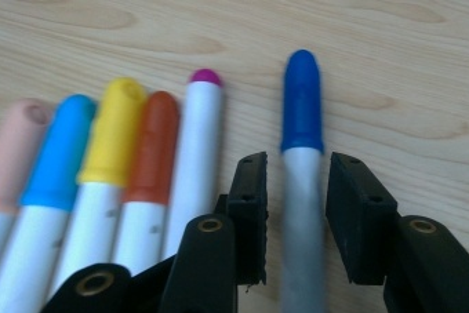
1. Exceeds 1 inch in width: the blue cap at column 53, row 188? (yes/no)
no
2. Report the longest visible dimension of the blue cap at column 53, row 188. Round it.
Best guess, 2 inches.
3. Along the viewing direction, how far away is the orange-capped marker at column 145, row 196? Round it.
Around 4 inches.
